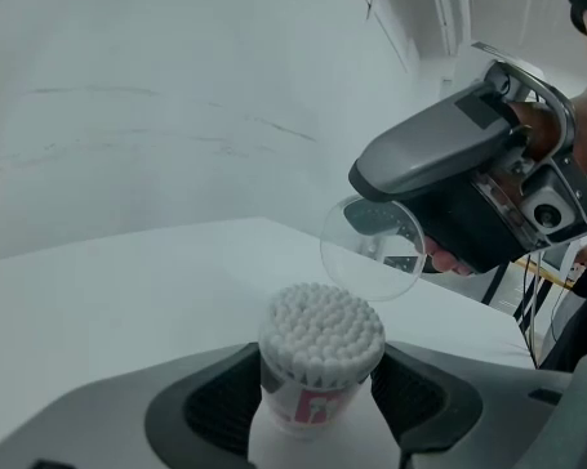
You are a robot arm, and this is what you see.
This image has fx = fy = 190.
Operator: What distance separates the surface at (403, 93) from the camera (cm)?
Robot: 137.2 centimetres
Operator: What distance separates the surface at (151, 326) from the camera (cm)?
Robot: 15.0 centimetres
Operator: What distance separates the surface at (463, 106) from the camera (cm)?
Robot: 6.0 centimetres
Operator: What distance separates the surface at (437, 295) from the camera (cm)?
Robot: 24.3 centimetres
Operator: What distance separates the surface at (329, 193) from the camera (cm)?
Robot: 109.5 centimetres
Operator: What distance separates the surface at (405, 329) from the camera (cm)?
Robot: 18.1 centimetres
